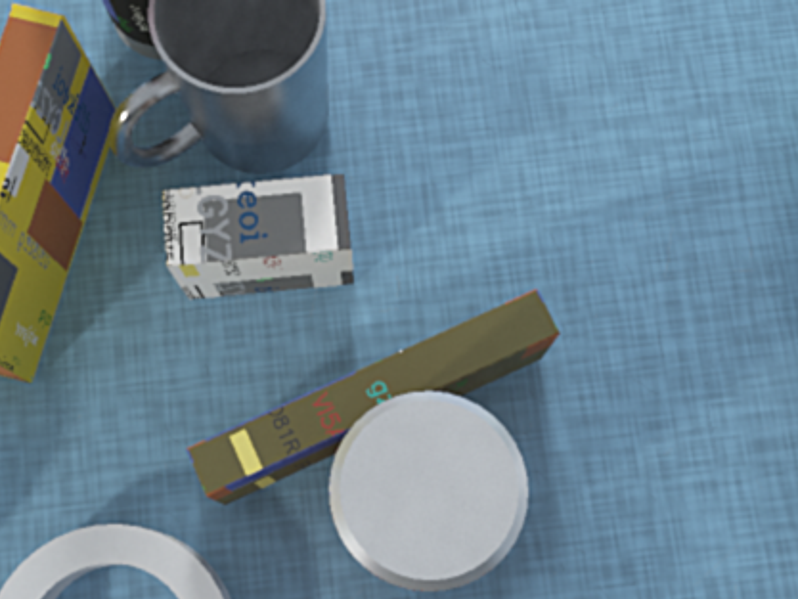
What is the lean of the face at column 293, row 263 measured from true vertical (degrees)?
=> 1 deg
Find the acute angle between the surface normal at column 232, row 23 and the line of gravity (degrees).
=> 88 deg
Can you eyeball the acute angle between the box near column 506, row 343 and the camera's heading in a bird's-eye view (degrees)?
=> 61 deg
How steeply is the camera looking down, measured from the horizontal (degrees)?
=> 75 deg
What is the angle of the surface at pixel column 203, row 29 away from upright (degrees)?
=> 2 deg
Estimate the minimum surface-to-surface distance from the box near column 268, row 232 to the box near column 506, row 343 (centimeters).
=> 5.0 centimetres
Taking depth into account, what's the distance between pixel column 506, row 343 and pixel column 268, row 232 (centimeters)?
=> 11.4 centimetres
